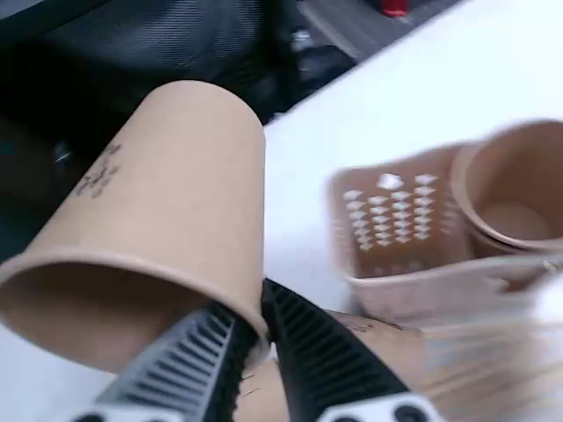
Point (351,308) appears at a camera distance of 35.5 centimetres.
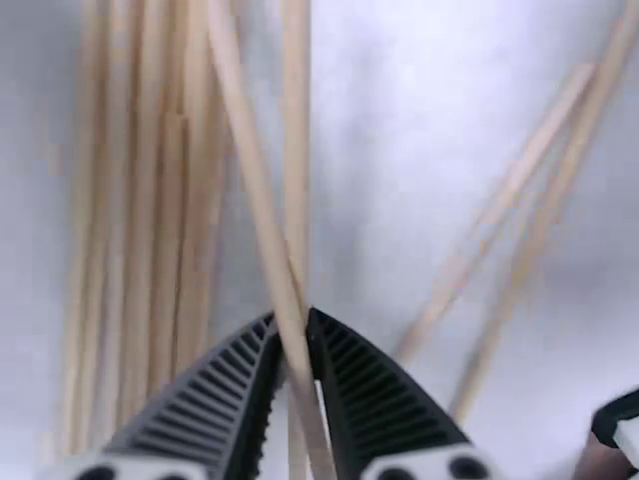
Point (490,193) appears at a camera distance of 13.9 centimetres.
